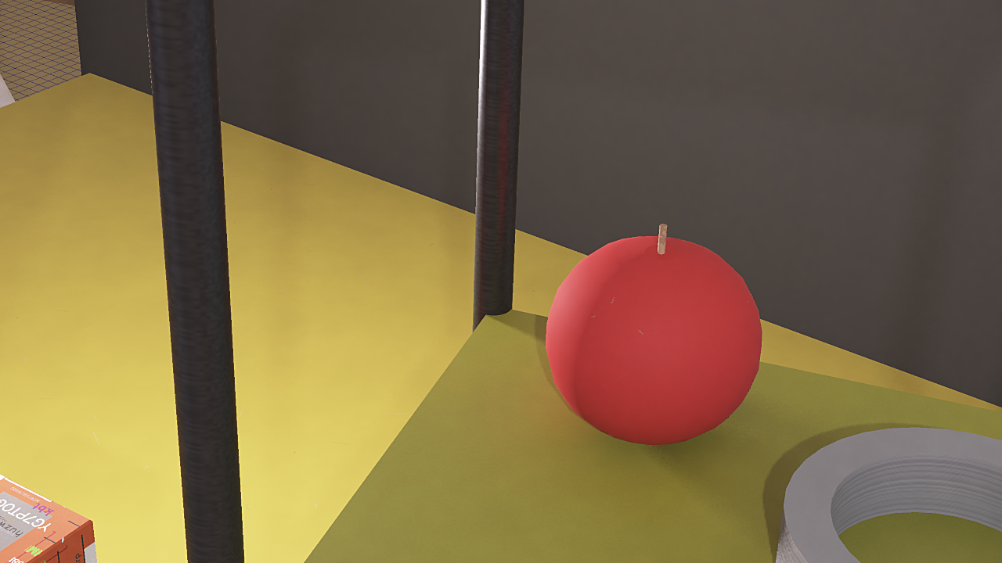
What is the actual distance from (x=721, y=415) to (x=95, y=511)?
572mm

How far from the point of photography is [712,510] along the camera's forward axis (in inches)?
22.15

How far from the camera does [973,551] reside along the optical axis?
0.55m

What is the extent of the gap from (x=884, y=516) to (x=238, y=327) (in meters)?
0.74

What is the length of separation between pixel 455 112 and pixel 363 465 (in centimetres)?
37.5

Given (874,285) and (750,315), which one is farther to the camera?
(874,285)

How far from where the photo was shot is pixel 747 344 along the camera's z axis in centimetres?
56.7

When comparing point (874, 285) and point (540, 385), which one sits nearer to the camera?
point (540, 385)

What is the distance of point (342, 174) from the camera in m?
1.45

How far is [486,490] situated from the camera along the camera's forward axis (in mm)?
568

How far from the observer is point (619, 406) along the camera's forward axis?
56.3cm

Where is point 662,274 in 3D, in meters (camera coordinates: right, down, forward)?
(0.053, -0.002, 0.563)

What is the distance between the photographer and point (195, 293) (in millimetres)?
419

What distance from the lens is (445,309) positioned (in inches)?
49.57

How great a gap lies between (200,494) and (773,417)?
0.24 metres

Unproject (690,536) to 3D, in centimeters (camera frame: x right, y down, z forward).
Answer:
(6.1, 8.2, 55.0)

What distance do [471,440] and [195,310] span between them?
19.0cm

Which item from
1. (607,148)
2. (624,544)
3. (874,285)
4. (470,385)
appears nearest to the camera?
(624,544)

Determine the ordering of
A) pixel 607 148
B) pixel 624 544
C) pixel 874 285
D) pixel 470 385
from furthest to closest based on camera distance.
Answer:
pixel 607 148, pixel 874 285, pixel 470 385, pixel 624 544

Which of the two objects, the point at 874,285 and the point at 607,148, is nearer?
the point at 874,285

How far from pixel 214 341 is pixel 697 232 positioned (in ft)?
2.84

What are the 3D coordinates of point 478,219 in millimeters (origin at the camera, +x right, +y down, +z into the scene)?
(-8, -24, 650)

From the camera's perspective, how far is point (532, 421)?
23.80 inches
